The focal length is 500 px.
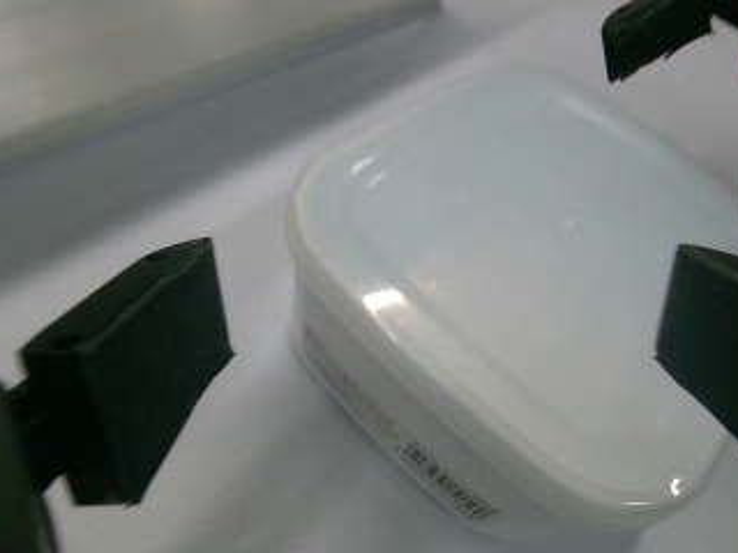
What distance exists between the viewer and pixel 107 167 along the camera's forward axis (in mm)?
194

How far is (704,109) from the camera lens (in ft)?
1.00

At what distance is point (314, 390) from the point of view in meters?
0.16

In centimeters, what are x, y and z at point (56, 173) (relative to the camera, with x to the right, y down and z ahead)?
(-11.2, -3.7, 18.8)

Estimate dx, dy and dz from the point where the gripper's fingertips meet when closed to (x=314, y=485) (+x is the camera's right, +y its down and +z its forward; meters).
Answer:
(-0.034, 0.052, 0.030)

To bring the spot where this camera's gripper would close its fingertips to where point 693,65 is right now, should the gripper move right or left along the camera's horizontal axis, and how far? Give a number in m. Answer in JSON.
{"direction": "right", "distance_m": 0.214}

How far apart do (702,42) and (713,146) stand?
0.465 ft

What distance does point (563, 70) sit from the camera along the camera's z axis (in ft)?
0.99

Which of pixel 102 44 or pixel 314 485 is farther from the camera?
pixel 102 44

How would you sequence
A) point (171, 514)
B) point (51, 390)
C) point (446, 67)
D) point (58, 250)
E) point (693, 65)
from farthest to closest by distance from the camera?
point (693, 65) > point (446, 67) > point (58, 250) > point (171, 514) > point (51, 390)

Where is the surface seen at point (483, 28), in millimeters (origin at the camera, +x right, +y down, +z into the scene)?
(73, -158, 312)

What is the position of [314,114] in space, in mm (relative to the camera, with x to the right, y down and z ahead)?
(-24, -75, 233)

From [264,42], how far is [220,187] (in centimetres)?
8.3

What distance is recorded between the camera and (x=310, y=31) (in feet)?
0.81

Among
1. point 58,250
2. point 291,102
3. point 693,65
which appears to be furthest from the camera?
point 693,65

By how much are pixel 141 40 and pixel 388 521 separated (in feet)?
0.69

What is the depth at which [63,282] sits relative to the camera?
16.4 cm

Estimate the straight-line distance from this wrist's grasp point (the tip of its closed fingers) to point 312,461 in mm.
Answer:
67

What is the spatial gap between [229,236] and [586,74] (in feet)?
0.81

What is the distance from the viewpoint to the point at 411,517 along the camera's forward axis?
5.52 inches

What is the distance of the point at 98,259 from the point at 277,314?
0.203 ft

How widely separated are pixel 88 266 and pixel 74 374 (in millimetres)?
119

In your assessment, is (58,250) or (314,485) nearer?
(314,485)

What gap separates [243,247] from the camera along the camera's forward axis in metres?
0.18

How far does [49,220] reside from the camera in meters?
0.18

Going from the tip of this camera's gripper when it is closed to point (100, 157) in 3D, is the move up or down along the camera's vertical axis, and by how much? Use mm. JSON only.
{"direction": "up", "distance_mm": 51}

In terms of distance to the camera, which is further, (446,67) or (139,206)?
(446,67)
